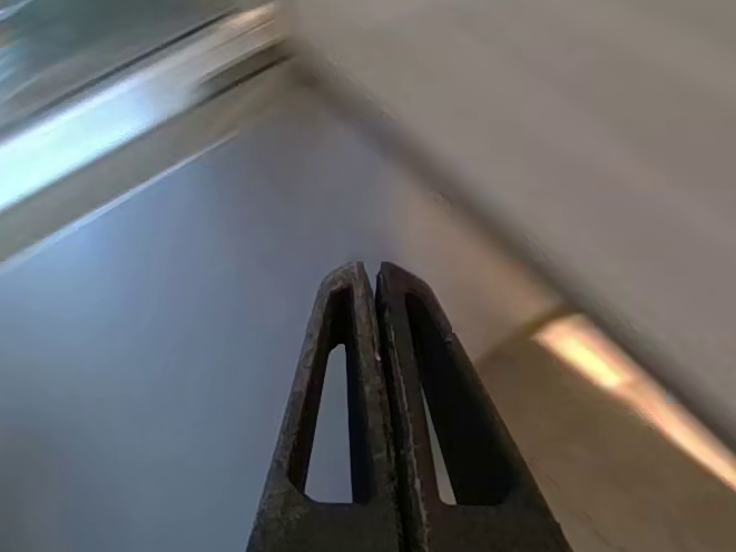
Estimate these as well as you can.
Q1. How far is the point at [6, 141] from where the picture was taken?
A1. 551 millimetres, roughly.

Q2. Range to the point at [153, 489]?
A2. About 761 millimetres.

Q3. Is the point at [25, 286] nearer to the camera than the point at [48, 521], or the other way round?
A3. The nearer one is the point at [25, 286].

